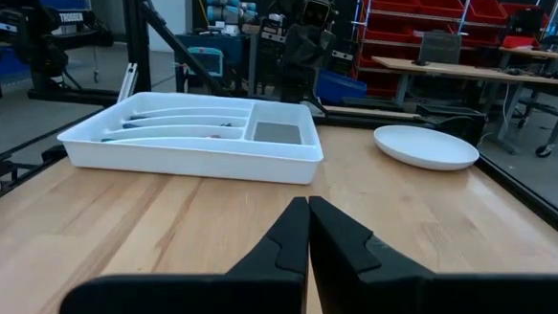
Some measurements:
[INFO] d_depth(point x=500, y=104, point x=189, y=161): 3.20 m
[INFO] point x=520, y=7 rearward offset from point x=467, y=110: 1.45 m
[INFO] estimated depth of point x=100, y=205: 0.38 m
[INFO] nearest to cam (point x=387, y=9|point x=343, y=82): Point x=343, y=82
